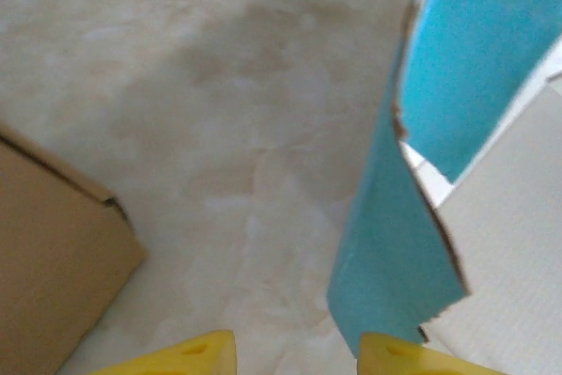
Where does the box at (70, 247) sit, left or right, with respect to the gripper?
left

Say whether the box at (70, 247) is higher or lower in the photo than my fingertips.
higher

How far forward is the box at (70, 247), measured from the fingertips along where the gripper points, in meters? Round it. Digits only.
0.04

